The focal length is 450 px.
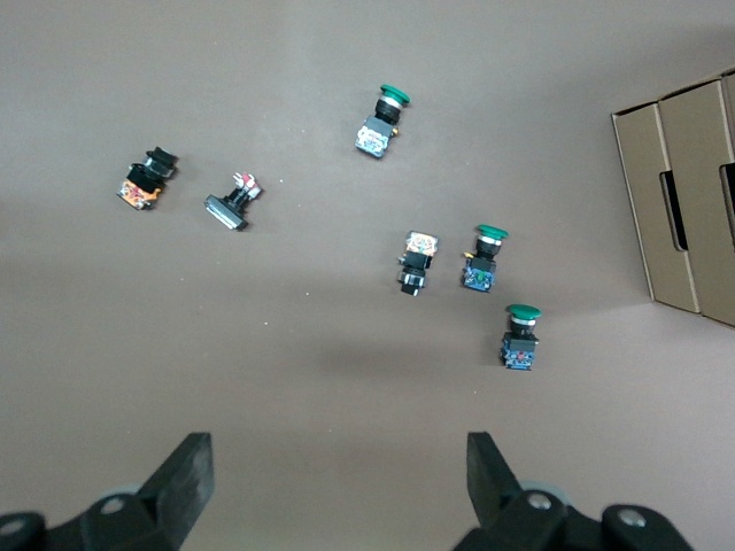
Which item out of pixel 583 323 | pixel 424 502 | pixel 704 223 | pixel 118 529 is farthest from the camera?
pixel 424 502

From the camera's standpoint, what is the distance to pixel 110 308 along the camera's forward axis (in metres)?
0.577

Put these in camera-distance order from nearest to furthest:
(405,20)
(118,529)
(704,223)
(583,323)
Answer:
(118,529) → (704,223) → (405,20) → (583,323)

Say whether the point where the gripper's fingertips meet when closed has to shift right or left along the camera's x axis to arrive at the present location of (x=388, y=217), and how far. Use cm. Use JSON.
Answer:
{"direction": "right", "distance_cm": 3.3}

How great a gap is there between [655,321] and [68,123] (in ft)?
2.552

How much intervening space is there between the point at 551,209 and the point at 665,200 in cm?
11.8

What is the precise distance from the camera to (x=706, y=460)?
594 mm

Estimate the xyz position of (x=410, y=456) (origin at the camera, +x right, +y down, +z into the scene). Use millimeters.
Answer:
(54, 243, 601)

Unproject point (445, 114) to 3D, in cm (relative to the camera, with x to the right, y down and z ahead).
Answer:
(8.9, -19.6, 53.2)

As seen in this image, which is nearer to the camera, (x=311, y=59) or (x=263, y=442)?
(x=311, y=59)

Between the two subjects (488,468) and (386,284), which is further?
(386,284)

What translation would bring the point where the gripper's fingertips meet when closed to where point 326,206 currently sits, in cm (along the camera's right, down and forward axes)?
(-4.3, -14.8, 38.8)

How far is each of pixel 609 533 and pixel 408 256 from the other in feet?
1.486

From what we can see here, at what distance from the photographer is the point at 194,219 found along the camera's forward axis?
55.7cm

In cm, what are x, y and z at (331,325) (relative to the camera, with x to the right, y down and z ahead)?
(-5.1, 6.2, 57.5)

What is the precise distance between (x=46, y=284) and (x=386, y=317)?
1.461ft

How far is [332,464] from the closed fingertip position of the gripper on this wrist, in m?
0.485

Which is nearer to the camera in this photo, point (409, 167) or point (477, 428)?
point (409, 167)

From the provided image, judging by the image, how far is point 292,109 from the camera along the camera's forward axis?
0.534 m

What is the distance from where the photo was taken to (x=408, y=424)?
59.4 centimetres

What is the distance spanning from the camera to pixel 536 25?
20.27 inches

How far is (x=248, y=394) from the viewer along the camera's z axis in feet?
1.942

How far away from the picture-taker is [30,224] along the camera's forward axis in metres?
0.562

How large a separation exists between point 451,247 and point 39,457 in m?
0.635

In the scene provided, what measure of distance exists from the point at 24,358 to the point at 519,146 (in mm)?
701

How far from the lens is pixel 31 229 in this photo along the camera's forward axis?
56.3 cm

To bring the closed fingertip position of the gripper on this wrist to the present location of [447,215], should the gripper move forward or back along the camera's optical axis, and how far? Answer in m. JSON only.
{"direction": "forward", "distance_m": 0.386}
